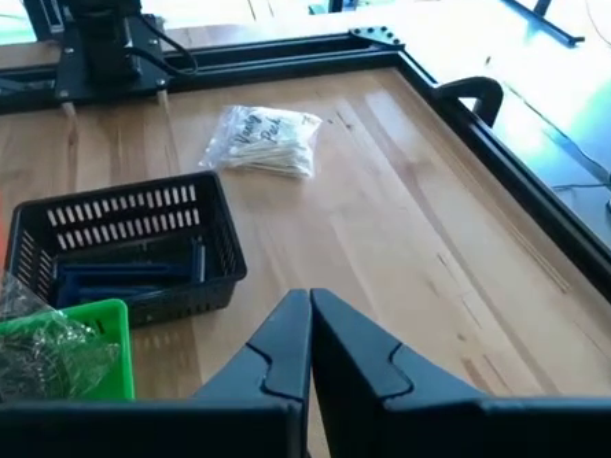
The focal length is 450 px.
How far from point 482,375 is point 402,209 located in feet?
0.535

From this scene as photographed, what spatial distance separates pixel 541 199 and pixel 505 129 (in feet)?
5.973

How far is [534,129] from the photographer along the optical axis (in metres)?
2.067

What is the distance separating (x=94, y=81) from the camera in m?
0.494

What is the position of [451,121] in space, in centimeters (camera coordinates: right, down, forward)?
(16.5, -12.3, 51.7)

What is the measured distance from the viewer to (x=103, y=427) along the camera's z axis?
1.28 inches

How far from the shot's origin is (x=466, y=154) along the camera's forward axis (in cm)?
48.5

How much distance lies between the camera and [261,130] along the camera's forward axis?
449 millimetres

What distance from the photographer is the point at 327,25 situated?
2.146ft

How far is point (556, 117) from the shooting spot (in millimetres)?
2146

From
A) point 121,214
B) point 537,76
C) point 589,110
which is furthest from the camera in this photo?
point 537,76

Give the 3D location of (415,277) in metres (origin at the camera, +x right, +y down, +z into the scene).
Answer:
(0.089, 0.039, 0.369)

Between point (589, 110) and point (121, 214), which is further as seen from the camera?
point (589, 110)

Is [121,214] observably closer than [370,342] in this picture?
No

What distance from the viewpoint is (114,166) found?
43.6 centimetres

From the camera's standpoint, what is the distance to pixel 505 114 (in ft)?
7.040

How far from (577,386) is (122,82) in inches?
20.34

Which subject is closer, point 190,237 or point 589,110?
point 190,237

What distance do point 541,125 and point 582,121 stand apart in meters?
0.213

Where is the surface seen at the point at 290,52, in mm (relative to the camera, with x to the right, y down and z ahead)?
(-22, -243, 607)

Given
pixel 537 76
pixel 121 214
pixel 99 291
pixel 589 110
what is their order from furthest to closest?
pixel 537 76 → pixel 589 110 → pixel 121 214 → pixel 99 291

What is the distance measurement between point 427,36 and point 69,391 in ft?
9.377

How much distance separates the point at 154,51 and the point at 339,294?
0.396 m
